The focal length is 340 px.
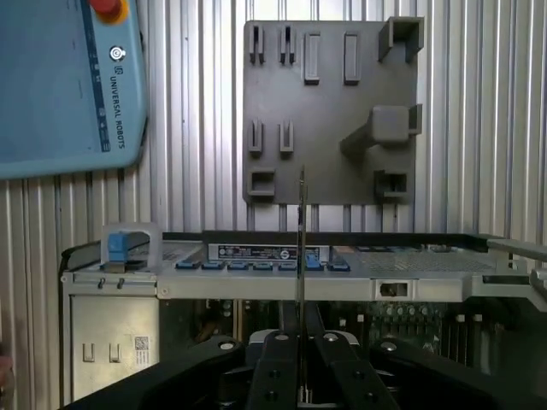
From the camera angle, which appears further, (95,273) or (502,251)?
(502,251)

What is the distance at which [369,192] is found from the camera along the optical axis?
40.7 cm

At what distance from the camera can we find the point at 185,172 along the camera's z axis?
411mm

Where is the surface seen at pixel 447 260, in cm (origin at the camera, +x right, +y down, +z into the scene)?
(16.2, 4.8, 31.1)

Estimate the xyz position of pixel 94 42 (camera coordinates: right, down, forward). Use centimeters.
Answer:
(-19.8, -18.5, 36.9)

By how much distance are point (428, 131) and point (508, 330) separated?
23.8 centimetres

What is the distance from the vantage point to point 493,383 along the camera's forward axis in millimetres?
81

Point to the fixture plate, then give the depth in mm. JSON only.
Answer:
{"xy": [330, 111], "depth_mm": 401}

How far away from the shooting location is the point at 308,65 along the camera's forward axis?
39.1 cm

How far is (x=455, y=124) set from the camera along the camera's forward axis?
1.340 feet

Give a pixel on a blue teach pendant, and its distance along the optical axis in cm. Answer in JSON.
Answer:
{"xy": [61, 86], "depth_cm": 37.7}

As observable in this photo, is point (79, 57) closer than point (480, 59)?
Yes

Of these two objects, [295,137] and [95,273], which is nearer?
[95,273]

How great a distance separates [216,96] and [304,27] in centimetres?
13.3

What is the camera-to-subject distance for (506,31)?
1.331 ft

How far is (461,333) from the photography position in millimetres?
395

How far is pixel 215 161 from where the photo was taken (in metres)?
0.409

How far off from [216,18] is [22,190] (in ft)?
1.045

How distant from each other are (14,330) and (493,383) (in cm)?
51.3
